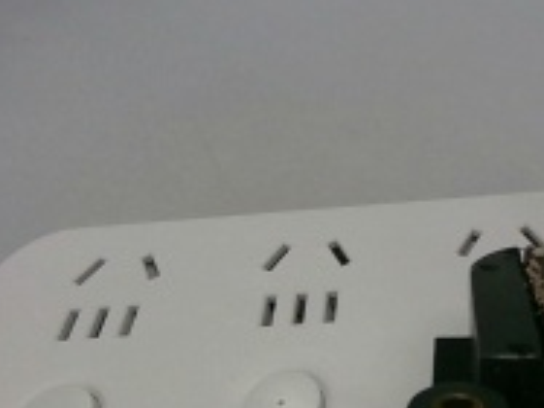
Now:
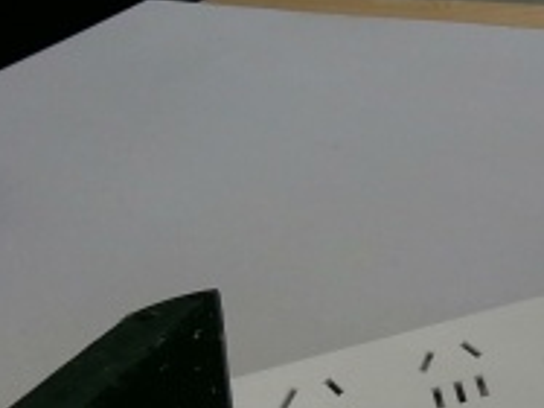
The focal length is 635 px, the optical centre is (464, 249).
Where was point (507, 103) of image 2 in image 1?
out of view
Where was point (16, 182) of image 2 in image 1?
out of view
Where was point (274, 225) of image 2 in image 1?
[425, 38]
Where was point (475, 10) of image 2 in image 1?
out of view
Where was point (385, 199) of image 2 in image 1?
out of view
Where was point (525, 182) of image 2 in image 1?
out of view
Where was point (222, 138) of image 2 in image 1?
out of view
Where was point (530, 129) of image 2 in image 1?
out of view
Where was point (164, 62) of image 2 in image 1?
out of view
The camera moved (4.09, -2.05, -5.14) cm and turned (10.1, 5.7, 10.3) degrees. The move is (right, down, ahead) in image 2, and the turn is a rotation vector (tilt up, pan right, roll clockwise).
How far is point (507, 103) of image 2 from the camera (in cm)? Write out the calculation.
In image 1: out of view, so can't triangulate
Estimated depth ≈ 37.0 cm
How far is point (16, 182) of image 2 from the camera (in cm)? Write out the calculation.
In image 1: out of view, so can't triangulate
Estimated depth ≈ 37.6 cm
